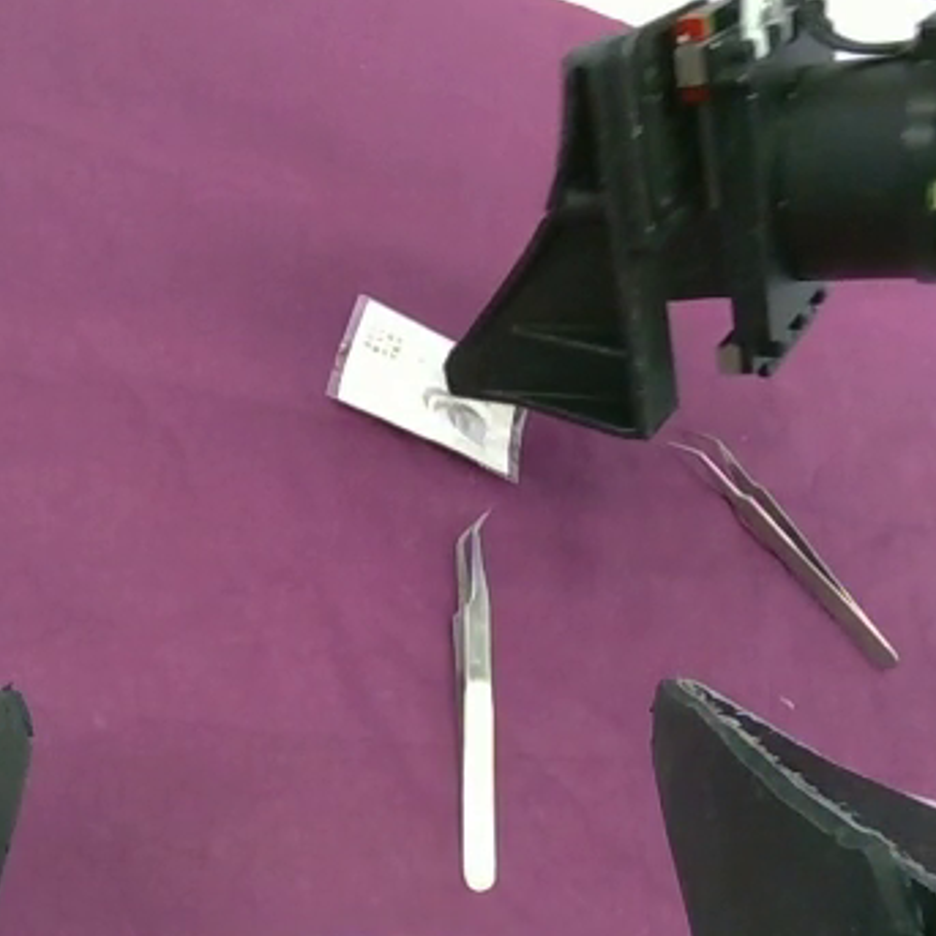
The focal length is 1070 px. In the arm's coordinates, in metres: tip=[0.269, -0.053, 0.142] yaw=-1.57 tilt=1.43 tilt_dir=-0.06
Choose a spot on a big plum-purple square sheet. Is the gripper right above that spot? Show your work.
Big plum-purple square sheet: pixel (222, 113)
Where the gripper would land: (151, 910)
Gap right in the image ≈ -0.009 m (as if seen from straight overhead; perspective puts the point's pixel right of the landing spot)
Gap up in the image ≈ 0.291 m
Image right, in the arm's axes = (cos(yaw), sin(yaw)) = (cos(-1.57), sin(-1.57)) = (0.001, -1.000)
Image up, in the arm's axes = (-sin(yaw), cos(yaw)) = (1.000, 0.001)
Move = gap right × image right + gap up × image up = -0.009 × (0.001, -1.000) + 0.291 × (1.000, 0.001) = (0.291, 0.009) m
Target = tip + move = (0.269, -0.053) + (0.291, 0.009) = (0.560, -0.044) m
Length of the move = √(0.291² + 0.009²) = 0.291 m
Lined up (within 0.02 m)? 0.291 ≥ 0.02, so no
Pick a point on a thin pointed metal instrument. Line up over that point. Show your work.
Thin pointed metal instrument: pixel (759, 514)
Where the gripper would land: (151, 910)
Gap right in the image ≈ 0.209 m
Gap up in the image ≈ 0.160 m
Image right, in the arm's axes = (cos(yaw), sin(yaw)) = (cos(-1.57), sin(-1.57)) = (0.001, -1.000)
Image up, in the arm's axes = (-sin(yaw), cos(yaw)) = (1.000, 0.001)
Move = gap right × image right + gap up × image up = 0.209 × (0.001, -1.000) + 0.160 × (1.000, 0.001) = (0.160, -0.209) m
Target = tip + move = (0.269, -0.053) + (0.160, -0.209) = (0.429, -0.262) m
Length of the move = √(0.160² + (-0.209)²) = 0.263 m
Lined up before moving (within 0.02 m)? 0.263 ≥ 0.02, so no
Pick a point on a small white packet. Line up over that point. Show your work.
Small white packet: pixel (391, 358)
Where the gripper would land: (151, 910)
Gap right in the image ≈ 0.060 m
Gap up in the image ≈ 0.189 m
Image right, in the arm's axes = (cos(yaw), sin(yaw)) = (cos(-1.57), sin(-1.57)) = (0.001, -1.000)
Image up, in the arm's axes = (-sin(yaw), cos(yaw)) = (1.000, 0.001)
Move = gap right × image right + gap up × image up = 0.060 × (0.001, -1.000) + 0.189 × (1.000, 0.001) = (0.189, -0.060) m
Target = tip + move = (0.269, -0.053) + (0.189, -0.060) = (0.458, -0.113) m
Length of the move = √(0.189² + (-0.060)²) = 0.198 m
Lined up before moving (within 0.02 m)? 0.198 ≥ 0.02, so no
